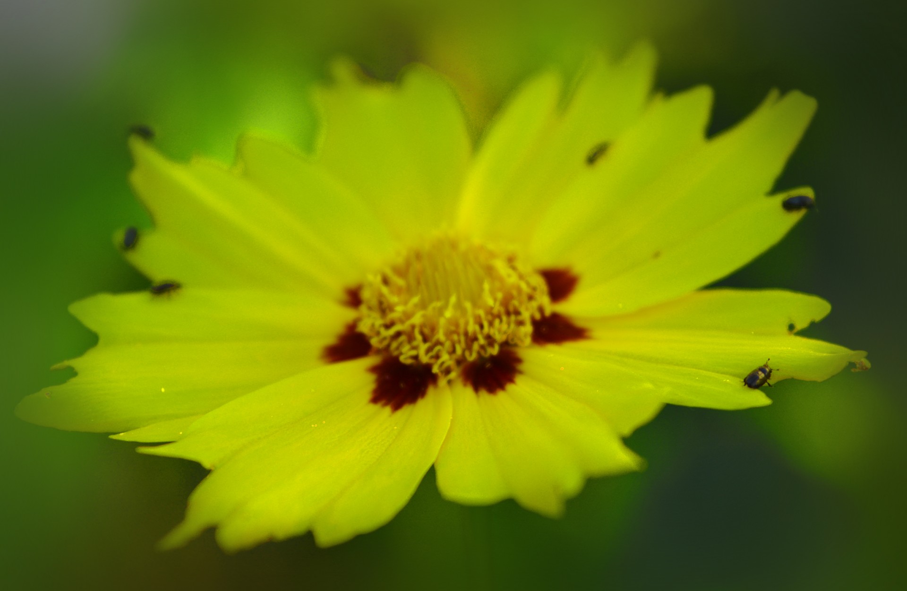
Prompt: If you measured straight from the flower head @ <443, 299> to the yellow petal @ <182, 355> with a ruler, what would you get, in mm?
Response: 15 mm.

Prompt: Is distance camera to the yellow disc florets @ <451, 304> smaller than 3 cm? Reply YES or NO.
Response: NO.

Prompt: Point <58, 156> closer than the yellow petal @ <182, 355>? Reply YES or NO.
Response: NO.

